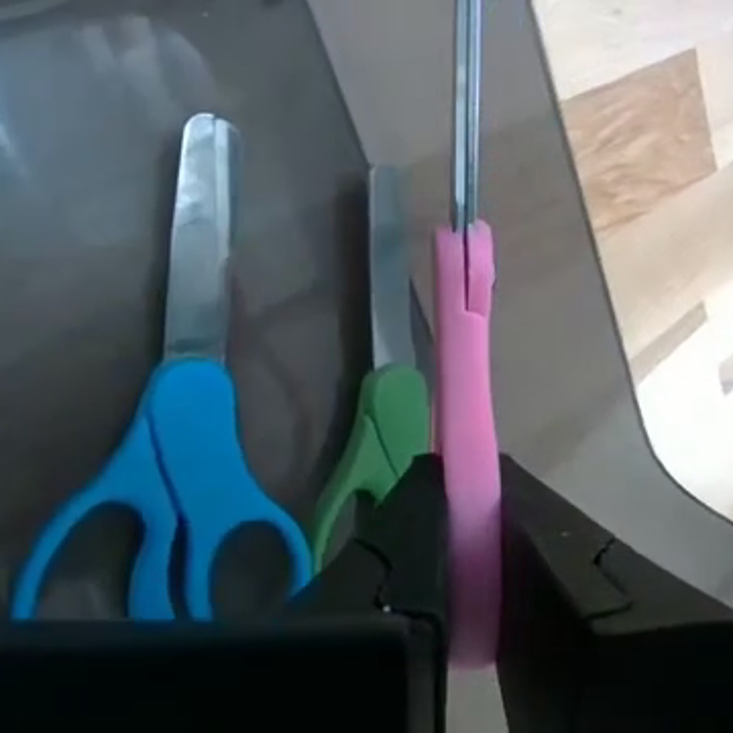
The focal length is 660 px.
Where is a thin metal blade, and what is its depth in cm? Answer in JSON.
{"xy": [196, 314], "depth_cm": 13.4}
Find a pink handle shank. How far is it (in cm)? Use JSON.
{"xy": [465, 267], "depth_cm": 10.4}
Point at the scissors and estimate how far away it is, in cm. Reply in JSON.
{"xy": [174, 475], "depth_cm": 13.2}
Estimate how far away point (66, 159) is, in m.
0.125
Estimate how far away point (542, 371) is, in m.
0.210
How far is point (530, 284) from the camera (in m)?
0.203
